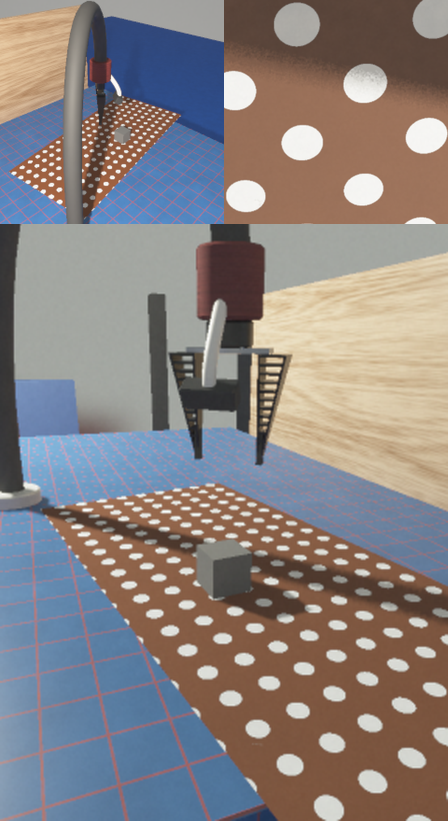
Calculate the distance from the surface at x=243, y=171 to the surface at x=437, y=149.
0.079 metres.
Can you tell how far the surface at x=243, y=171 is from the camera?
0.222 metres.
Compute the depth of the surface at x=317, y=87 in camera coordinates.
0.207 metres.
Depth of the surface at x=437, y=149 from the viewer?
0.226 metres.
